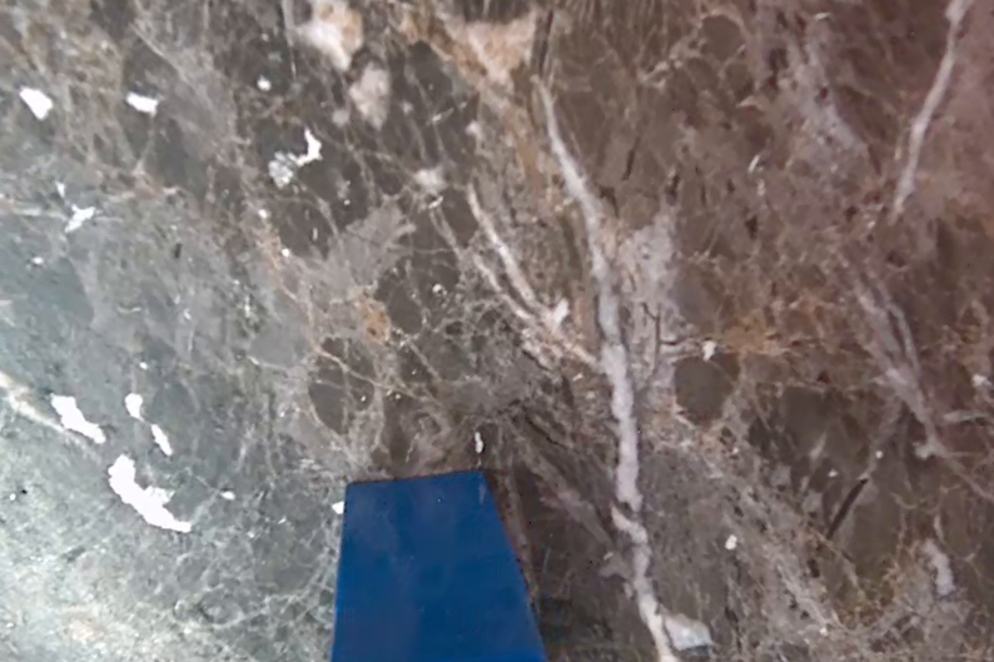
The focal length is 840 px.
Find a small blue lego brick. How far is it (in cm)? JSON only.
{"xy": [440, 653], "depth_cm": 12.4}
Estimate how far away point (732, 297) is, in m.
0.20
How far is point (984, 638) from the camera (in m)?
0.22
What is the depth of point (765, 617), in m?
0.21
